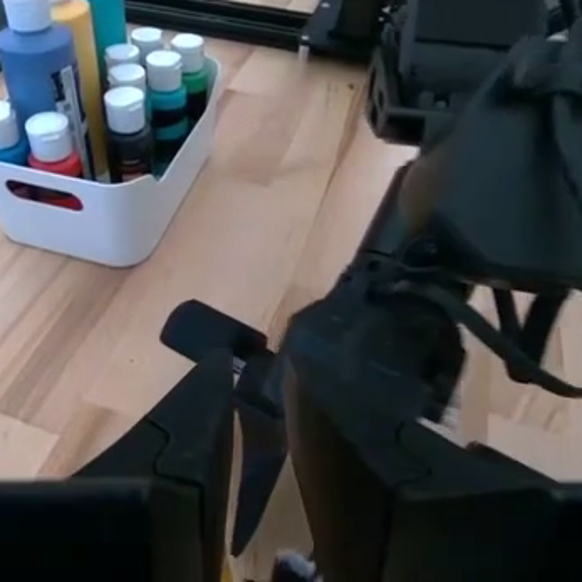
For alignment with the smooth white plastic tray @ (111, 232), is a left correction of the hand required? yes
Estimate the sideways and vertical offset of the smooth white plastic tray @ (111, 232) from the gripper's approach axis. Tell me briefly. Move the gripper 7.9 cm left and 3.8 cm down.
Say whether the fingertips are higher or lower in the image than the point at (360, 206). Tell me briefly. The fingertips are lower in the image.
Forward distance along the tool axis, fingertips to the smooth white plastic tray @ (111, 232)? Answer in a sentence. The approach-axis offset between the TCP and the smooth white plastic tray @ (111, 232) is 26.7 cm.
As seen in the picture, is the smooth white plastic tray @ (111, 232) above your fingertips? Yes.
